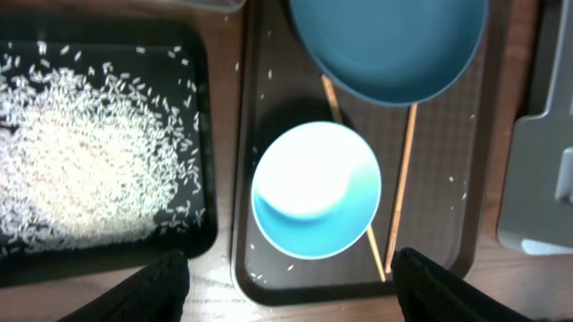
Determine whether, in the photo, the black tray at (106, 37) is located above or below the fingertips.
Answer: above
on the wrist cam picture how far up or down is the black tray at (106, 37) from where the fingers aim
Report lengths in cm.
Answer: up: 6.0 cm
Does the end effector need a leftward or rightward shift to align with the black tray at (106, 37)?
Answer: left
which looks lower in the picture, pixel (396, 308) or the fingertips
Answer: pixel (396, 308)
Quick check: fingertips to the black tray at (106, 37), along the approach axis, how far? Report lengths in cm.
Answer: 18.1 cm
